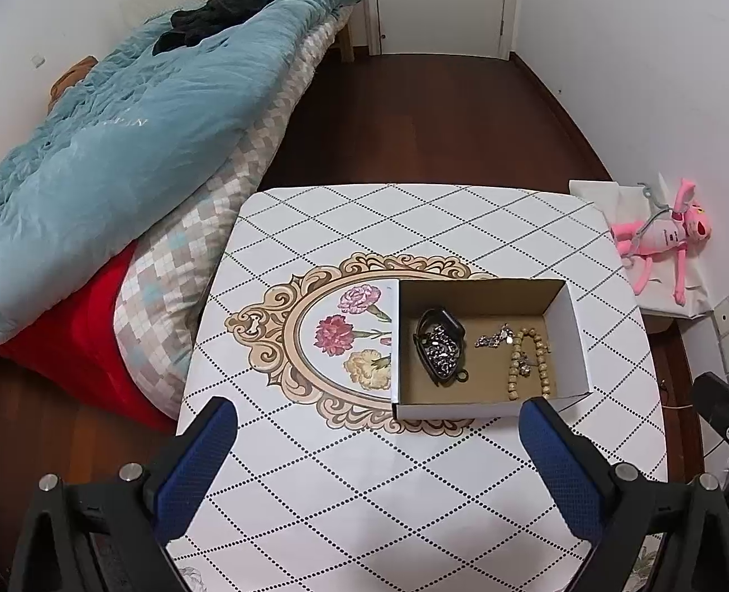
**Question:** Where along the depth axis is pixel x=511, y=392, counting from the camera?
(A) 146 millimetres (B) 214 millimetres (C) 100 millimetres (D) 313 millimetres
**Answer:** D

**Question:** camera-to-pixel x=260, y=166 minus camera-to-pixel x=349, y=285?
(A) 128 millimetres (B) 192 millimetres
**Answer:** B

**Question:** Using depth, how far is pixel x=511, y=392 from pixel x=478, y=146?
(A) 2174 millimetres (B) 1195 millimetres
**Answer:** B

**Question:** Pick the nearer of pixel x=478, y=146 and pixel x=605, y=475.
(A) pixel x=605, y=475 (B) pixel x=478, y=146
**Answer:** A

